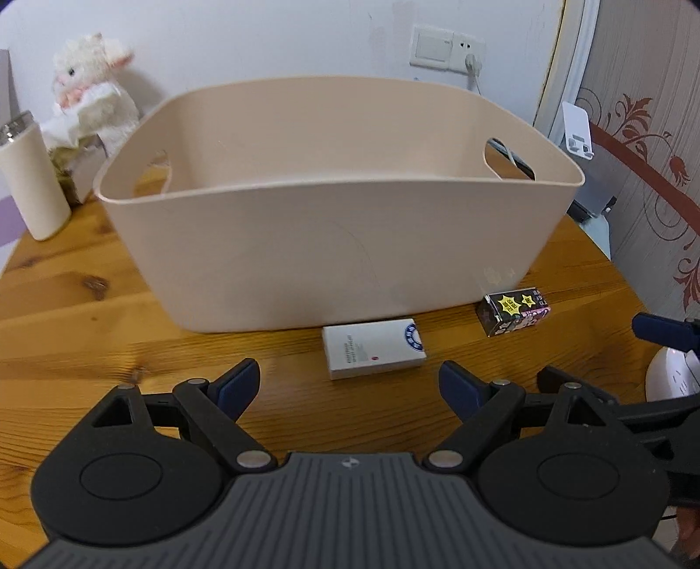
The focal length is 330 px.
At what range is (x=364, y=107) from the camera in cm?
28.5

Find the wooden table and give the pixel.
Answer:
[66,315]

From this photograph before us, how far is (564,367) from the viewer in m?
0.207

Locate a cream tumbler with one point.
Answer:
(31, 180)

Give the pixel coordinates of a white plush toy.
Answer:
(94, 88)

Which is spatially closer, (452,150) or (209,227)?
(209,227)

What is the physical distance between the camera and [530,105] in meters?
0.655

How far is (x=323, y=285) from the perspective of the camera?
173 mm

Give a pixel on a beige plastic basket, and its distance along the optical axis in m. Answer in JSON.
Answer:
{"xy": [333, 245], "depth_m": 0.150}

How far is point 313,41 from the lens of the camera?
452mm

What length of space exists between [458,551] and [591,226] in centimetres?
67.9

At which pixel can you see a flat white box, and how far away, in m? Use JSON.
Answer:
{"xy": [374, 353], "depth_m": 0.193}

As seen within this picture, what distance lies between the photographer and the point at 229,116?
0.261m

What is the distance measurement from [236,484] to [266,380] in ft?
0.475

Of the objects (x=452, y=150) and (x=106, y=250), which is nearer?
(x=106, y=250)

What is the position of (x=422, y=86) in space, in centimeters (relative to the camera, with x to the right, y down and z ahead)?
(7.1, -19.8, 27.6)

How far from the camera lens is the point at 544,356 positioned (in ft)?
0.702

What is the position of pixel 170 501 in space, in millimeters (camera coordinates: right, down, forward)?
(-32, 39, 42)

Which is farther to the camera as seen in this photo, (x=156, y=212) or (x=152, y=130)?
(x=152, y=130)

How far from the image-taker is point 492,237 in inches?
6.63

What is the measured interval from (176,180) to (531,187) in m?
0.262

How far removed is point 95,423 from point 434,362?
192mm
